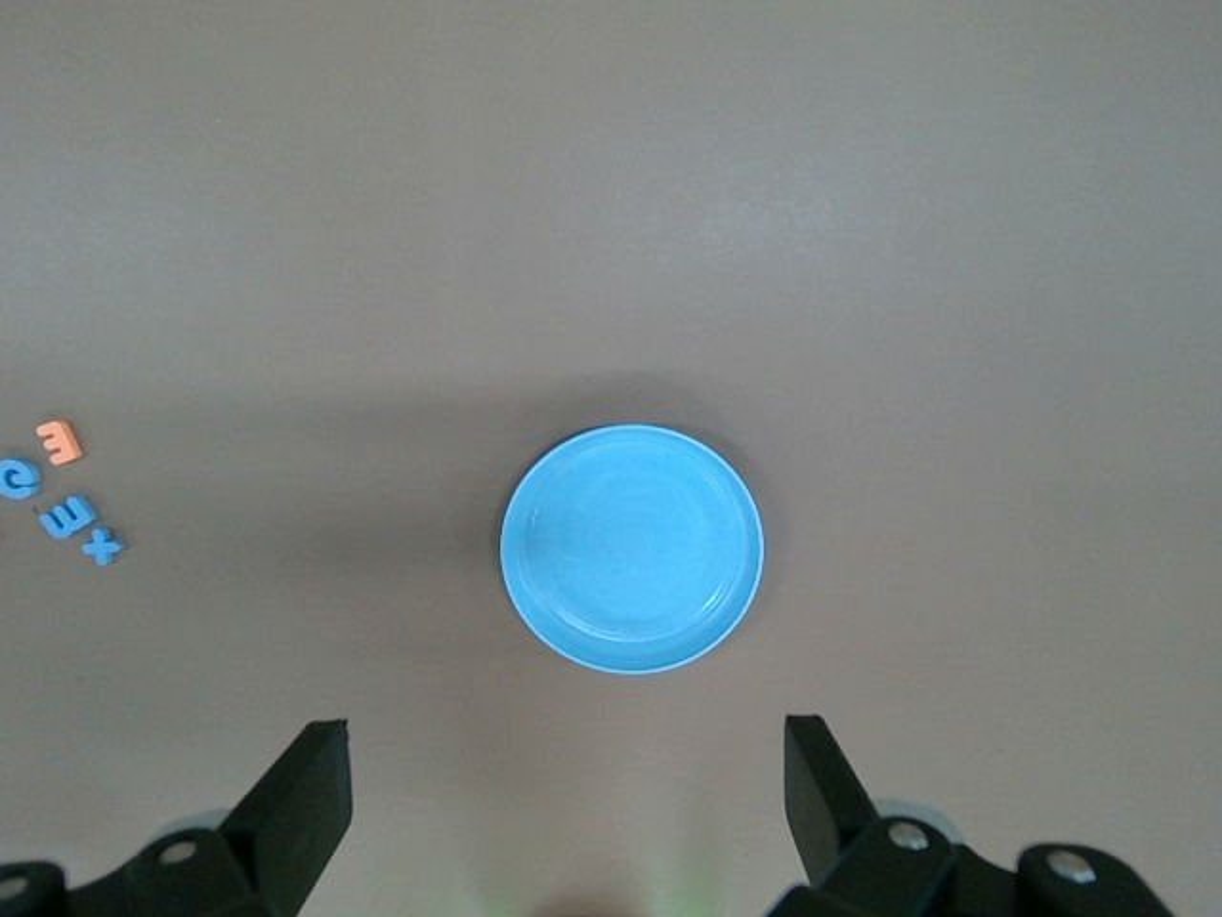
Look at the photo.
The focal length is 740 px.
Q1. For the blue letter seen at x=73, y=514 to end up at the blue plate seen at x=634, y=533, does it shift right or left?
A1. right

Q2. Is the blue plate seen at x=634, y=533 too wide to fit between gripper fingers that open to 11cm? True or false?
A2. true

